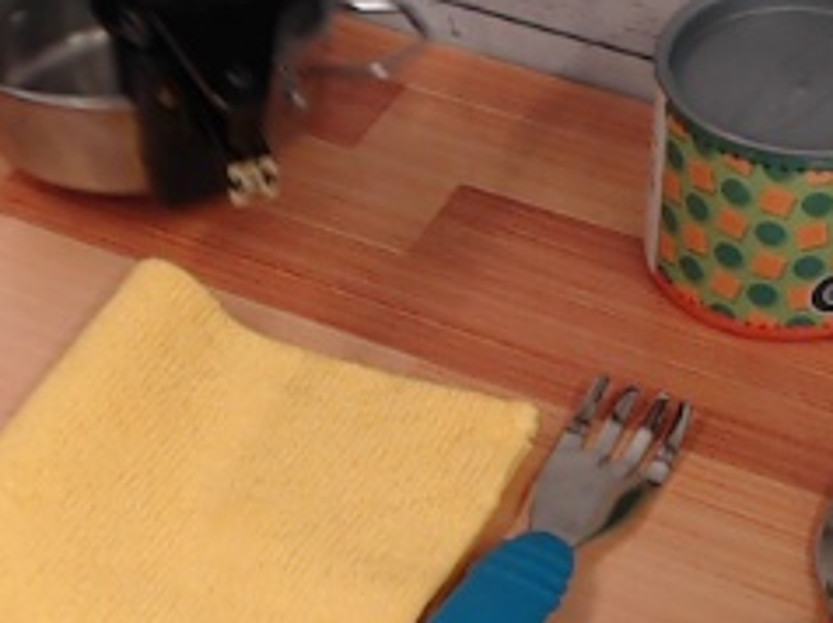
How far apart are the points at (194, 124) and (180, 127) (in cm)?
0.3
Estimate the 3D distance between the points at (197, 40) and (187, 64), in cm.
1.6
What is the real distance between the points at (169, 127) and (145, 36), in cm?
3.0
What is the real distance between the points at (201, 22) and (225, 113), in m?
0.02
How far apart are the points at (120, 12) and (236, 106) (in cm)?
6.2
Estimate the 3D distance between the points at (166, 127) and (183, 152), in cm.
2.0
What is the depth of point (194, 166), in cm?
50.6
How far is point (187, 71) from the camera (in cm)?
47.3
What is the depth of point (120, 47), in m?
0.50
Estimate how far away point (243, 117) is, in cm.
45.3
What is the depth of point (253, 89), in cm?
44.7
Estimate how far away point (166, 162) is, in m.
0.49
